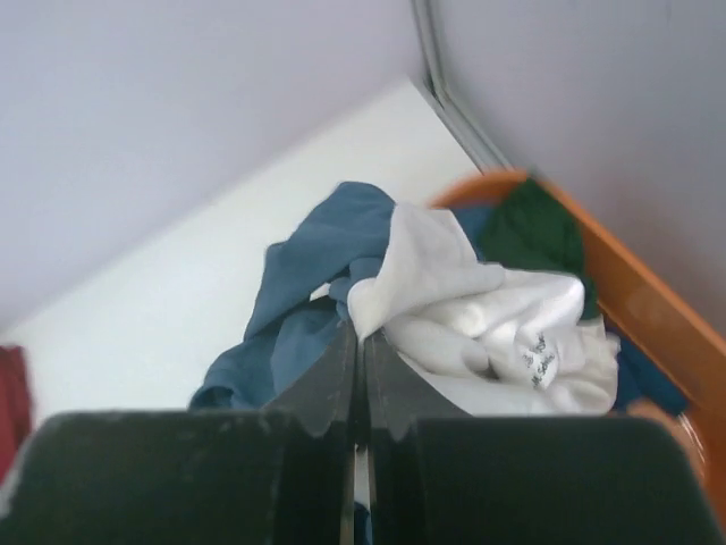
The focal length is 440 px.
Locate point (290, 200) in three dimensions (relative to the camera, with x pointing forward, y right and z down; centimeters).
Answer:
(79.3, -12.6, -13.3)

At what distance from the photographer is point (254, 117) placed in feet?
2.284

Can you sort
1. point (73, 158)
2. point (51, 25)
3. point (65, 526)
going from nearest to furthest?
point (65, 526) < point (51, 25) < point (73, 158)

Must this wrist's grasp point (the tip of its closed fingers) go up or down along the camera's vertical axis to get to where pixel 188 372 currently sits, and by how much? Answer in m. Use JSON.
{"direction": "down", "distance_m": 0.137}

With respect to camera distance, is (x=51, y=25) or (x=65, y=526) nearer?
(x=65, y=526)

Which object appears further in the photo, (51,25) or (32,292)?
(32,292)

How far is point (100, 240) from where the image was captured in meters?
0.761

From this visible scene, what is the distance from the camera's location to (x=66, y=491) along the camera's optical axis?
31mm

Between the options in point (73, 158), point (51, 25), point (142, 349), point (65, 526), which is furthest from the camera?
point (142, 349)

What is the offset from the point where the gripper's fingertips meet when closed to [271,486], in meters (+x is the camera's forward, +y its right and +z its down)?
(-0.118, -0.005, -0.003)

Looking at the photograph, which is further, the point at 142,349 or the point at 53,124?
the point at 142,349

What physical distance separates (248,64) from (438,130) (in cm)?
32.8

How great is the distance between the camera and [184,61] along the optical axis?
580mm

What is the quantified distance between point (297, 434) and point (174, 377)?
2.441ft

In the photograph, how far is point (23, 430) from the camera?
2.395 feet

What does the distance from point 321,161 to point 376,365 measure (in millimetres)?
747

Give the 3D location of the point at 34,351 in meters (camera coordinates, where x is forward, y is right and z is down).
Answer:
(0.805, -0.593, 0.138)

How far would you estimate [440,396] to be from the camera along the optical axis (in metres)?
0.086

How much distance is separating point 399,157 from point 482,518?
77.4 cm

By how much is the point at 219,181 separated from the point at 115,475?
79.2 centimetres

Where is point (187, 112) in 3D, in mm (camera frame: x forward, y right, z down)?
(642, -251, -234)

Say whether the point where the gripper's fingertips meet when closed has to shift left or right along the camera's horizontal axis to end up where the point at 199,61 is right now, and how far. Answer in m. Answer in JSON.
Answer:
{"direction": "left", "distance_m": 0.213}

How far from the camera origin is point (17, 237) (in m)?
0.686

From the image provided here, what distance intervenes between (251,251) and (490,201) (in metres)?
0.407

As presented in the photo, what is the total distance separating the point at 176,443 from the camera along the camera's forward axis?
0.109 ft

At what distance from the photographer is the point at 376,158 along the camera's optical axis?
78.2cm

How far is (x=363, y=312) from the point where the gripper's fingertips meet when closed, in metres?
0.011
